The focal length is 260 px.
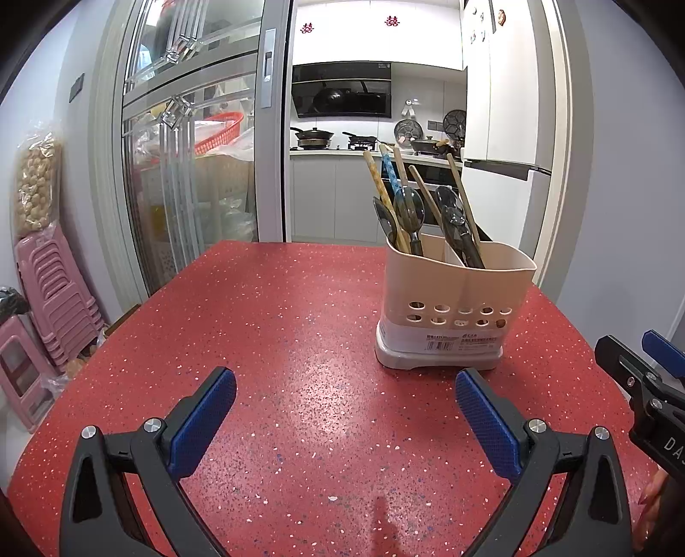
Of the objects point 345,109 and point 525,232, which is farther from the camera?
point 345,109

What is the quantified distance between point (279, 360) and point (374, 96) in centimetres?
241.6

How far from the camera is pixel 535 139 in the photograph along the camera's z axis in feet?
1.468

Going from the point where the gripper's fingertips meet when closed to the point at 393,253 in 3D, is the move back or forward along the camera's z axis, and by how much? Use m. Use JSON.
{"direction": "forward", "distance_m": 0.091}

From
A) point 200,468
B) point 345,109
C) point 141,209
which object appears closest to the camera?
point 200,468

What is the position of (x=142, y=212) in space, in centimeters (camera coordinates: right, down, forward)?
(-75.0, -29.8, 72.9)

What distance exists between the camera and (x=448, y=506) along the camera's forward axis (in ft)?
0.463

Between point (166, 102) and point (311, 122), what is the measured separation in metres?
1.919

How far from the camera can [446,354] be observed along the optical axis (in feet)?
0.871

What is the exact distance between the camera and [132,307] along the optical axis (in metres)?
0.856

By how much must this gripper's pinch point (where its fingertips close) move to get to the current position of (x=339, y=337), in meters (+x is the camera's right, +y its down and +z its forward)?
(-0.007, 0.020, 0.194)

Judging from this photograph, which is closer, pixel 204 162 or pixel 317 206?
pixel 204 162

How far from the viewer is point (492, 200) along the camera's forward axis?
2.630 ft

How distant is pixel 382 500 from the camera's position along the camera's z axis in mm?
152

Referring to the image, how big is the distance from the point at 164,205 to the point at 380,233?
1615 millimetres

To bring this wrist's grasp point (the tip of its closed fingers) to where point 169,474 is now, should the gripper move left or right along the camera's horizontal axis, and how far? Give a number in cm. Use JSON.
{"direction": "left", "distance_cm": 4.5}

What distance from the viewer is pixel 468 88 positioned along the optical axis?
0.982 metres

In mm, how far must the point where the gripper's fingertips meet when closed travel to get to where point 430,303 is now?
131

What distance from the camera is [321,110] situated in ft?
6.582

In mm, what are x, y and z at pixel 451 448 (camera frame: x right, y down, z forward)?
(92, 136, 189)

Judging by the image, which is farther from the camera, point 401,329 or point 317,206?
point 317,206

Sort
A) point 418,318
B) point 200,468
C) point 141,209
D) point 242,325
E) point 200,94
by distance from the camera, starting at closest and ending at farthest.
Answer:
1. point 200,468
2. point 418,318
3. point 242,325
4. point 200,94
5. point 141,209

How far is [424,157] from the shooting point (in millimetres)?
1678

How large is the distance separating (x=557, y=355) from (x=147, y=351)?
0.562 m

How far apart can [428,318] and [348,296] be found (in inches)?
7.23

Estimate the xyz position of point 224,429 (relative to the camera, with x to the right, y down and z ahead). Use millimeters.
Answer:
(-110, 124, 198)

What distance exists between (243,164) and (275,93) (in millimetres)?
314
